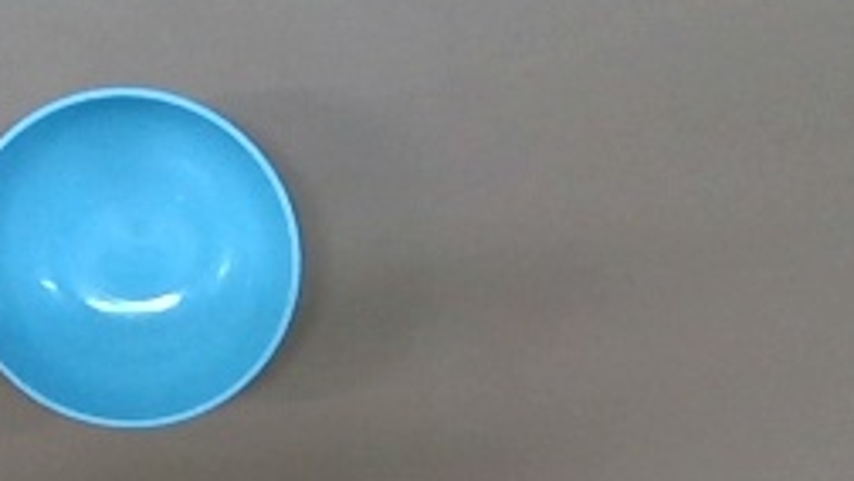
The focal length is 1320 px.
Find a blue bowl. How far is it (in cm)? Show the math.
Pixel: (123, 235)
Opposite edges: (128, 89), (128, 425)
Size in the image = 425 - 89 = 336 px
Real size: about 13.3 cm
Depth = focal length * real size / size in the image = 1320 * 13.3 / 336 = 52.2 cm
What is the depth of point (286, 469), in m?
0.588
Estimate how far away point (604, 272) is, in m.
0.569
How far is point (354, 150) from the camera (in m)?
0.552
